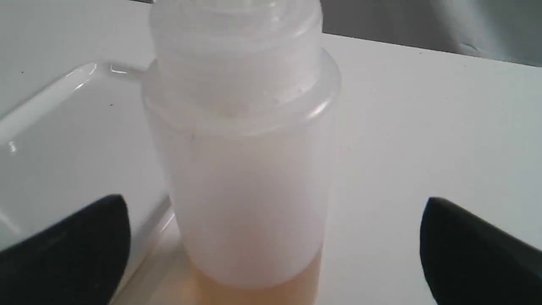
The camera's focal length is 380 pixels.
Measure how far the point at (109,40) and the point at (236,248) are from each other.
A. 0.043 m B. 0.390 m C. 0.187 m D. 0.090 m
B.
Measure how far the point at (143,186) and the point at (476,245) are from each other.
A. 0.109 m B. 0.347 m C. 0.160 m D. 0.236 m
D.
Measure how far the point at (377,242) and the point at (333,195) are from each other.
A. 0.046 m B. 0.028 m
A.
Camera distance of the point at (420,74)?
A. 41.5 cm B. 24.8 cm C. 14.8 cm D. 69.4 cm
A.
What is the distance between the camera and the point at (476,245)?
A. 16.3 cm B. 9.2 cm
B.
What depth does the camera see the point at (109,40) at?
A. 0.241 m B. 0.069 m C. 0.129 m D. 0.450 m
D.
